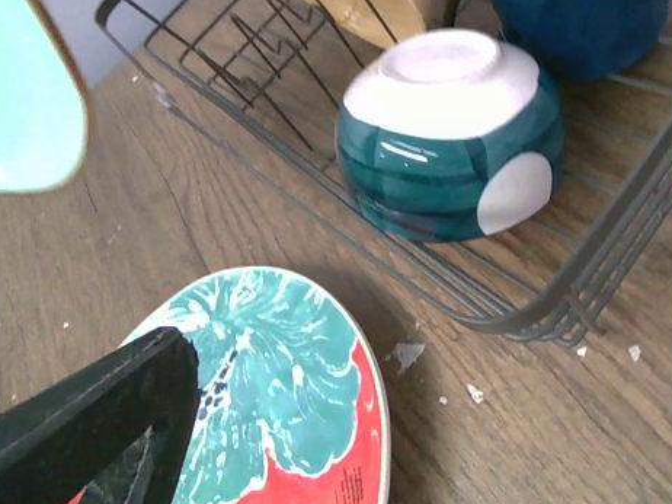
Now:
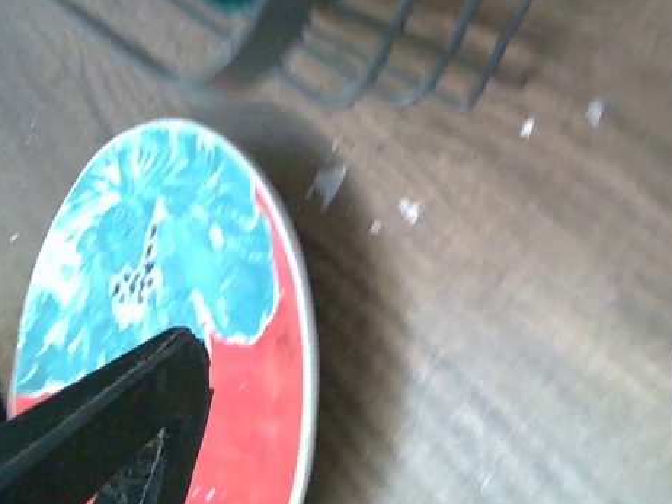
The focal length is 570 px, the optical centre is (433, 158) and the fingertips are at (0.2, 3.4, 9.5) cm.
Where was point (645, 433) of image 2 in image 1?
out of view
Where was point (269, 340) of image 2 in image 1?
[334, 478]
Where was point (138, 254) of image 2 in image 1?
[212, 372]
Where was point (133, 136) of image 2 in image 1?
[243, 272]
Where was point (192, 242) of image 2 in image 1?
[271, 375]
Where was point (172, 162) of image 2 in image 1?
[273, 302]
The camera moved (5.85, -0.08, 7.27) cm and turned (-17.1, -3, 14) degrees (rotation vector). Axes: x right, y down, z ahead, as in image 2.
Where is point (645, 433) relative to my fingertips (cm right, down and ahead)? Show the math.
Same point in image 1: out of view, so can't triangulate
Estimated depth ≈ 15.5 cm
Right of the camera = (x - centre x) · depth / focal length = (645 - 433) · 15.5 / 570 = 5.8 cm
Down from the camera = (y - centre y) · depth / focal length = (433 - 158) · 15.5 / 570 = 7.5 cm
From the fingertips = (right, down, depth) - fingertips = (5.8, 7.5, 15.5) - (0.2, 3.4, 9.5) = (5.6, 4.1, 6.0) cm
Would the fingertips close on that exact spot? no
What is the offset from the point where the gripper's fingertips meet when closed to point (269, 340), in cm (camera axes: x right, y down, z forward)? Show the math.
Same point in image 1: (334, 478)
Lens distortion: small
With the camera's turn undone = (334, 478) rotated by (17.1, 3, -14) degrees = (425, 291)
Parallax in x = 425 - 269 = 156 px
Pixels from centre = 425 - 433 = -8 px
Depth = (focal length · move right - pixels from centre · move ahead) / parallax = (570 · 5.85 - (-8) · 7.27) / 156 = (3334.5 - (-58.16)) / 156 = 3392.66 / 156 = 21.7 cm
Right of the camera = (x - centre x) · depth / focal length = (269 - 433) · 21.7 / 570 = -6.2 cm
Down from the camera = (y - centre y) · depth / focal length = (340 - 158) · 21.7 / 570 = 6.9 cm
From the fingertips = (right, down, depth) - fingertips = (-6.2, 6.9, 21.7) - (0.2, 3.4, 9.5) = (-6.4, 3.5, 12.2) cm
Would the fingertips close on that exact spot? no
